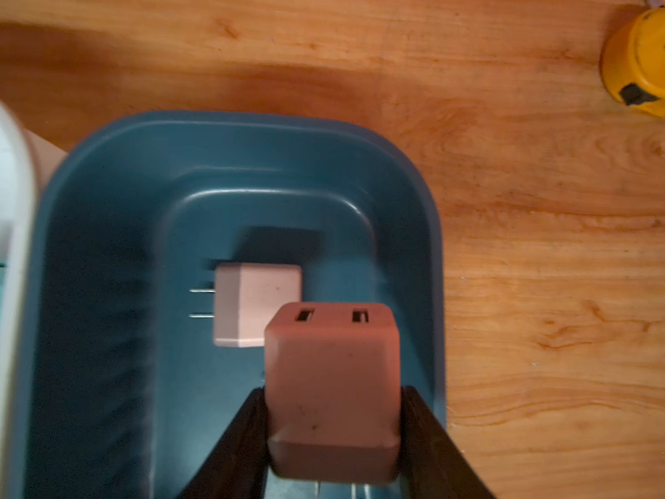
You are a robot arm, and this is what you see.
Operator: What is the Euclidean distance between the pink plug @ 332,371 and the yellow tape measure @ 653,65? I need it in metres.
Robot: 0.283 metres
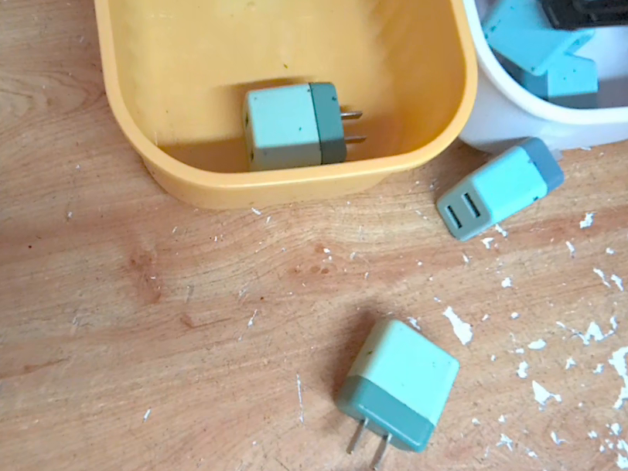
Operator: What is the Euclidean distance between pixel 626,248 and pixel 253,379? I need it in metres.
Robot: 0.227 metres
